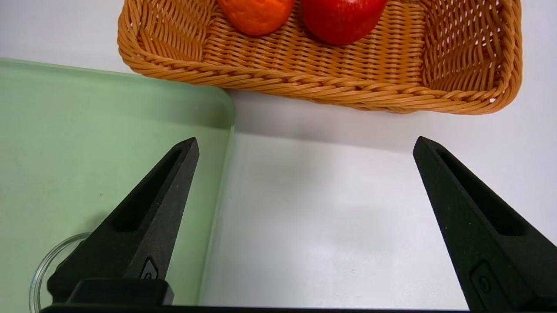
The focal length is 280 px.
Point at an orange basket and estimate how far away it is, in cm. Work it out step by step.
Location: (304, 82)
Endpoints: (122, 57), (522, 57)
Size in pixels = 522 − 122 = 400 px
Real size ≈ 28.5 cm
Distance = focal length × real size ÷ size in pixels = 280 × 28.5 ÷ 400 = 19.9 cm
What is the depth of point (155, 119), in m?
0.289
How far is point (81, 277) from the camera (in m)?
0.064
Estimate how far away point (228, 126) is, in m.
0.286
